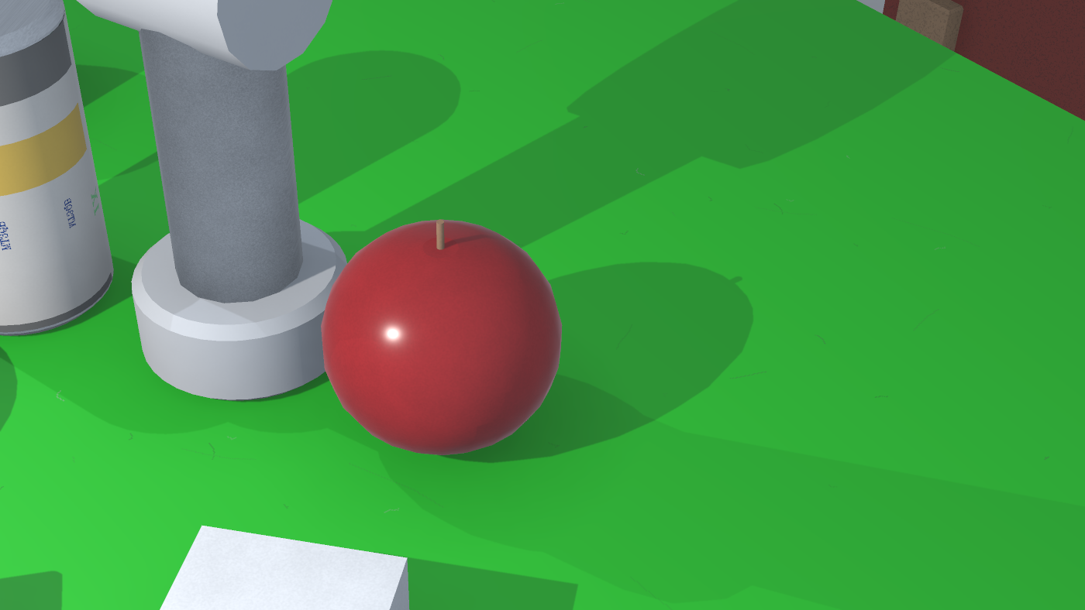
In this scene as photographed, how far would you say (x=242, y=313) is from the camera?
51.5 cm

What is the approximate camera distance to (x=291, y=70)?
72.1cm

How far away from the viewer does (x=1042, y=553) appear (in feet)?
1.588

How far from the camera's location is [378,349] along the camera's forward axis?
0.468 metres

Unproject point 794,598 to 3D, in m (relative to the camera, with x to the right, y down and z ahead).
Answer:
(0.079, 0.093, 0.466)

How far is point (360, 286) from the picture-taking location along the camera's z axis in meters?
0.477

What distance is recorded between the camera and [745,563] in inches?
18.76

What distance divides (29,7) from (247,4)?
109 millimetres

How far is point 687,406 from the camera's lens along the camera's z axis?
536mm

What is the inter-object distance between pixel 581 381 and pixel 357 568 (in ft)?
0.503

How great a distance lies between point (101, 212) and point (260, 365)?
10.0 centimetres

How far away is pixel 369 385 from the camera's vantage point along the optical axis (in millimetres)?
473

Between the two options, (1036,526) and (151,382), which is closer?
(1036,526)

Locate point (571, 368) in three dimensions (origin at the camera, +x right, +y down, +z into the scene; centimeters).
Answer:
(1.1, 2.4, 55.1)

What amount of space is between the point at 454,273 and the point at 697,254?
0.166 metres

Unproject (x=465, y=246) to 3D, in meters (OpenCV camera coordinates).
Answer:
(-0.025, -0.019, 0.482)

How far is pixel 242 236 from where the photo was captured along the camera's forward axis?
1.651 feet

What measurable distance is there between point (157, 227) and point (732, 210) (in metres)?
0.243

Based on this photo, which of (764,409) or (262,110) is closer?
(262,110)

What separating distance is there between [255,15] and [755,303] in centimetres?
23.7
